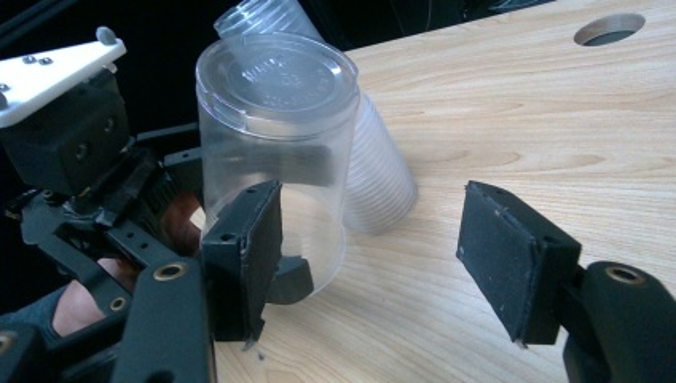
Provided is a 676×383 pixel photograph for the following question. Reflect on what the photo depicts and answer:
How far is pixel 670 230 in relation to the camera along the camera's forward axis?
179mm

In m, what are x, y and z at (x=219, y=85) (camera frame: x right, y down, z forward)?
(-0.034, -0.030, 0.100)

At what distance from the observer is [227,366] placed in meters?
0.26

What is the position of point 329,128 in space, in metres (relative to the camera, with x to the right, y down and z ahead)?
(-0.002, -0.019, 0.103)

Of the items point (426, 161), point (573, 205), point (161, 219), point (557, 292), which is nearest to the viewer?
point (557, 292)

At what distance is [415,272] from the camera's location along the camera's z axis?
24.0cm

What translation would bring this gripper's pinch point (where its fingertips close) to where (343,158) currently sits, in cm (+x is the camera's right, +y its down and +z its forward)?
(-0.7, -1.8, 1.1)

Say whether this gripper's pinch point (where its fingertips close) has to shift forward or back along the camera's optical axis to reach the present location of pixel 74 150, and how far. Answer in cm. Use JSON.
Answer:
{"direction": "forward", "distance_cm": 2.8}

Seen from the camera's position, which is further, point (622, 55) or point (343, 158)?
point (622, 55)

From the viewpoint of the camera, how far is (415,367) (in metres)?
0.20

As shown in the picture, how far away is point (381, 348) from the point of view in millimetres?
214

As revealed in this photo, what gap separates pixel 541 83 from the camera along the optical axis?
1.006 feet

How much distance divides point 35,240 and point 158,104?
1.25m

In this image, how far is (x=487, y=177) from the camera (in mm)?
265

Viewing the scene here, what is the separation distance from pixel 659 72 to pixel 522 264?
0.28 m

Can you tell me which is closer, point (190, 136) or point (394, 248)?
point (190, 136)

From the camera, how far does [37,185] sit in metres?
0.14

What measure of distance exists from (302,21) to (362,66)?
0.36 metres

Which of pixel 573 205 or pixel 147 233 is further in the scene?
pixel 573 205

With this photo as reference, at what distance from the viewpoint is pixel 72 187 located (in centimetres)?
14.4

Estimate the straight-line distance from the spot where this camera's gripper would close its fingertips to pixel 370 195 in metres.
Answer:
0.14

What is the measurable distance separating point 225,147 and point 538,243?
86mm

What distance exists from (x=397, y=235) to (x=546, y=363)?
127mm

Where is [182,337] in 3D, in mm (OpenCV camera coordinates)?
(-23, 22, 51)

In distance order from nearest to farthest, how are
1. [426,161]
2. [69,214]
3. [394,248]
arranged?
[69,214] < [394,248] < [426,161]

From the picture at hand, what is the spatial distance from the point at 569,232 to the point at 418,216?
4.00 inches

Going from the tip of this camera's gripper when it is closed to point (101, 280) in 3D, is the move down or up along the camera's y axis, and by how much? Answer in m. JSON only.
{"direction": "down", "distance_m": 0.027}
